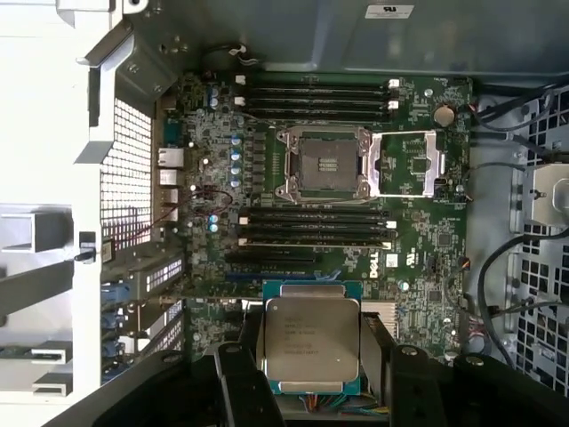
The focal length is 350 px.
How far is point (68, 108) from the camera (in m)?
0.374
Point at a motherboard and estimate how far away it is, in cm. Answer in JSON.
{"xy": [315, 177], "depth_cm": 35.2}
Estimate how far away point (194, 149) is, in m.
0.352
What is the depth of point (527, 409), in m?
0.088
